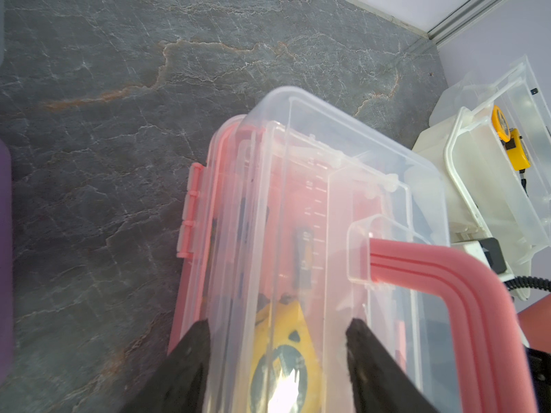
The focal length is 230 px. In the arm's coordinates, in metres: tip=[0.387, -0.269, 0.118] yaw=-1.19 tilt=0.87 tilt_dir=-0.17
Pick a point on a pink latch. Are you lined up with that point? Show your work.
Pink latch: at (190, 201)
Spot straight below the gripper: (202, 300)
Offset right in the image: about -0.020 m
Offset up in the image: about 0.068 m
Image right, in the arm's axes = (cos(yaw), sin(yaw)) = (cos(-1.19), sin(-1.19)) = (0.372, -0.928)
Image up, in the arm's axes = (-sin(yaw), cos(yaw)) = (0.928, 0.372)
Move = offset right * image right + offset up * image up = -0.020 * (0.372, -0.928) + 0.068 * (0.928, 0.372) = (0.056, 0.044) m
New position = tip + move = (0.387, -0.269) + (0.056, 0.044) = (0.443, -0.225) m
Length of the move = sqrt(0.056^2 + 0.044^2) = 0.071 m
Lined up (within 0.02 m)? 0.071 >= 0.02, so no
